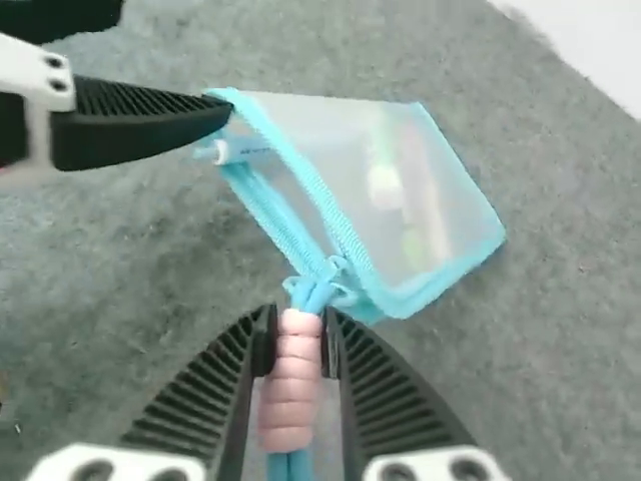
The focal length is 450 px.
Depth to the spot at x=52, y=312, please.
26.6 cm
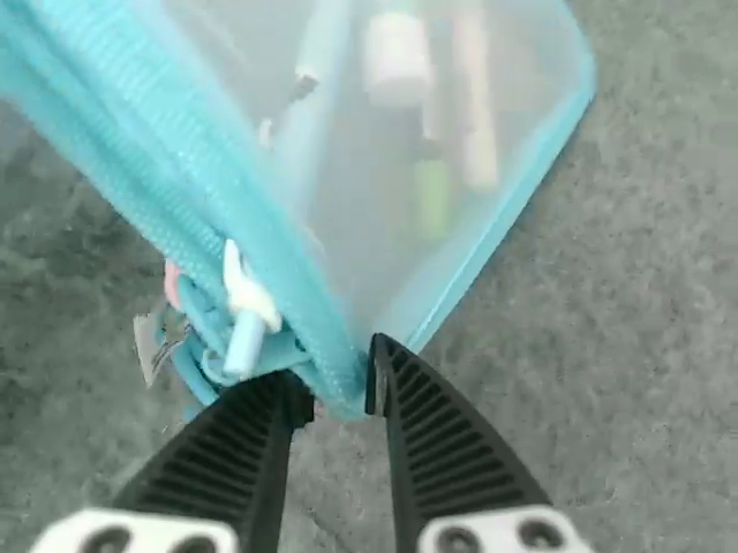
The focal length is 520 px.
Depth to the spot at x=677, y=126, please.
23.0 cm
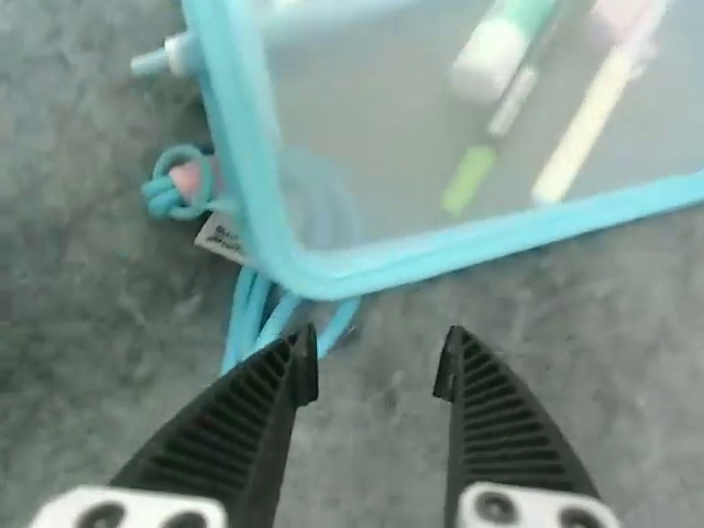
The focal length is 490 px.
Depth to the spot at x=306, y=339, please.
12.2 cm
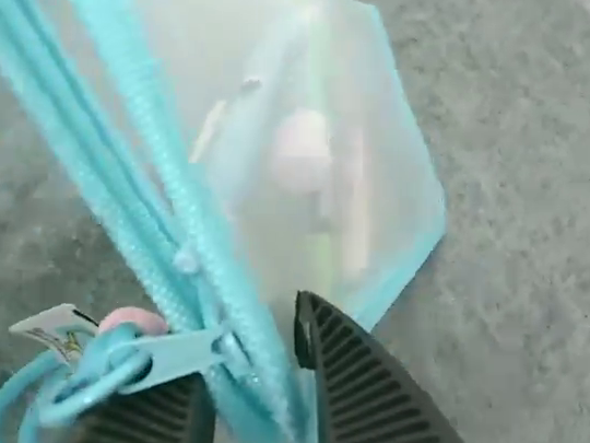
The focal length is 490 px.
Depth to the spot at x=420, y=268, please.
24.9 cm
